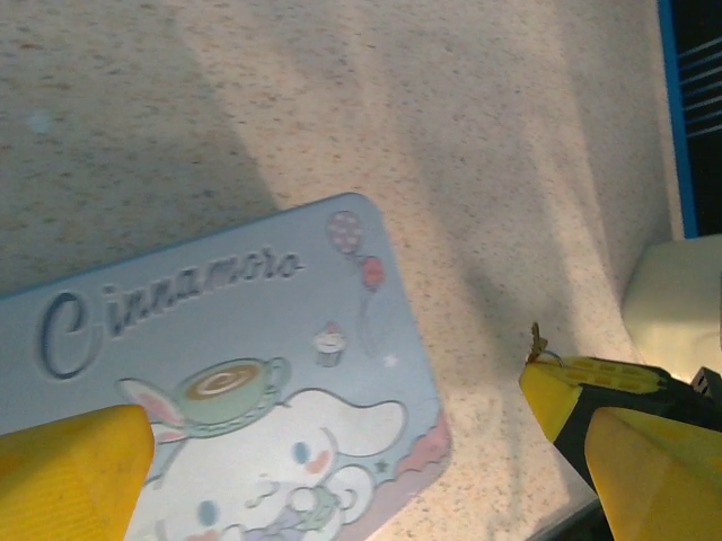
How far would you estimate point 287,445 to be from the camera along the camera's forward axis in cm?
15.2

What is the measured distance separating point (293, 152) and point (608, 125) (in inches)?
14.81

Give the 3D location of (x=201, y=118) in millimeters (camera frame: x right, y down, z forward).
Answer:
(-80, -76, 219)

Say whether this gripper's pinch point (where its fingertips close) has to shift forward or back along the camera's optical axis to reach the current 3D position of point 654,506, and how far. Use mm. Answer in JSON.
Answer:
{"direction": "back", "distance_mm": 21}

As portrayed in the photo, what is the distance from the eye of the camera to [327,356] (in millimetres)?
163

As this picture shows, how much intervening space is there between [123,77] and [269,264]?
0.412ft

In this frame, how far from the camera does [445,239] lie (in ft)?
1.01

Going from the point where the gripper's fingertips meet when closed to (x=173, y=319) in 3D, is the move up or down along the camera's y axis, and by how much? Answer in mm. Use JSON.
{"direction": "up", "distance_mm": 19}

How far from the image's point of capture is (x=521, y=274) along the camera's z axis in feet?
1.16

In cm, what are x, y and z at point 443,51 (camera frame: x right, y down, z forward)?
(6.2, -16.2, 32.4)

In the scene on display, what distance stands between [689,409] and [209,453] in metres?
0.20

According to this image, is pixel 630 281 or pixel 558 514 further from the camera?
pixel 630 281

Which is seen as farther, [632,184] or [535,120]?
[632,184]

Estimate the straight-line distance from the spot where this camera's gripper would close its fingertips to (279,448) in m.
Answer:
0.07

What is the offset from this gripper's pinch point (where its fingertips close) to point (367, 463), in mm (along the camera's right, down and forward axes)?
(1, 41, 76)

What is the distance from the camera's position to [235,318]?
0.14 m

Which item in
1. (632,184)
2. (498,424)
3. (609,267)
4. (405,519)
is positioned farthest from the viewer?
(632,184)

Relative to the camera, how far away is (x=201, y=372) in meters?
0.14

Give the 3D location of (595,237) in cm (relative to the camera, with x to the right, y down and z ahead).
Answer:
(22.6, -3.2, 42.2)

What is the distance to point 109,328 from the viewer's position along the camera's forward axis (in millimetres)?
124

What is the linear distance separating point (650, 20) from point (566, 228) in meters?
0.36

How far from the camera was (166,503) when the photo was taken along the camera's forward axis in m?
0.13

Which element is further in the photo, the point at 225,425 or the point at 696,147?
the point at 696,147

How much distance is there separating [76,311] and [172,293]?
1.00 inches

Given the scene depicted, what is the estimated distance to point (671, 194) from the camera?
534mm

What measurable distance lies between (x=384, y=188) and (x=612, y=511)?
0.729 ft

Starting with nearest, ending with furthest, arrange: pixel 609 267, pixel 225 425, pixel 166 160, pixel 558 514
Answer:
pixel 225 425, pixel 166 160, pixel 558 514, pixel 609 267
